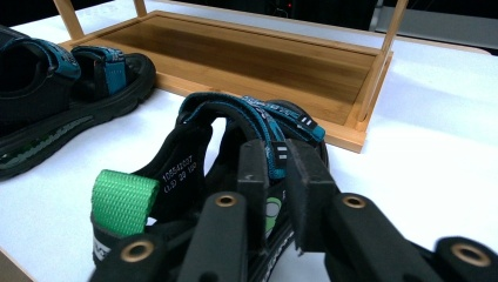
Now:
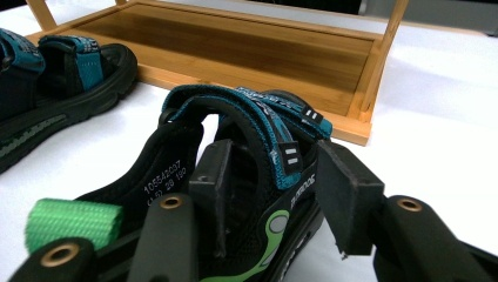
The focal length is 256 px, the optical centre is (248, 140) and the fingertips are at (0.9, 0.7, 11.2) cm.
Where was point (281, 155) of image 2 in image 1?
[273, 151]
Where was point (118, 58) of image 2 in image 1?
[139, 66]
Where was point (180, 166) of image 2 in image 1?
[191, 160]
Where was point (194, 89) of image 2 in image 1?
[205, 96]
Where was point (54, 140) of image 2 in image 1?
[82, 138]
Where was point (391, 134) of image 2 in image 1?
[385, 143]
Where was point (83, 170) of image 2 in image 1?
[106, 165]
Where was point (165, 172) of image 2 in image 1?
[179, 164]
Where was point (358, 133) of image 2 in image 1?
[353, 141]
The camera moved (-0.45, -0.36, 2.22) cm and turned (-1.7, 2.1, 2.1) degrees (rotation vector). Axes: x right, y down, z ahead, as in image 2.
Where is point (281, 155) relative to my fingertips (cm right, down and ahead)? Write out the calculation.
Same point in image 1: (273, 151)
Lens distortion: small
With the camera's turn undone = (273, 151) rotated by (1.7, -2.1, -2.1) degrees = (264, 143)
Shift in x = 264 − 281 = -17 px
Pixels from centre = 264 − 248 = 16 px
Depth = (focal length × move right − pixels from centre × move ahead) / shift = (256 × (-0.45) − 16 × 2.22) / (-17) = (-115.2 − 35.52) / (-17) = -150.72 / (-17) = 8.9 cm
Right of the camera = (x − centre x) × depth / focal length = (281 − 248) × 8.9 / 256 = 1.1 cm
Down from the camera = (y − centre y) × depth / focal length = (155 − 140) × 8.9 / 256 = 0.5 cm
From the fingertips = (right, down, depth) − fingertips = (1.1, 0.5, 8.9) − (0.9, 0.7, 11.2) = (0.2, -0.2, -2.3) cm
If I closed now, would that point be between the fingertips? yes
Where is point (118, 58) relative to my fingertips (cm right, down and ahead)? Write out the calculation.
Same point in image 1: (139, 66)
Lens distortion: small
With the camera's turn undone = (139, 66) rotated by (1.7, -2.1, -2.1) degrees = (124, 61)
Shift in x = 124 − 118 = 6 px, too small to triangulate
Estimated depth ≈ 25.7 cm
Right of the camera ≈ -13.2 cm
Down from the camera ≈ -8.4 cm
From the fingertips = (right, down, depth) − fingertips = (-13.2, -8.4, 25.7) − (0.9, 0.7, 11.2) = (-14.1, -9.1, 14.5) cm
If I closed now, would that point be between the fingertips? no
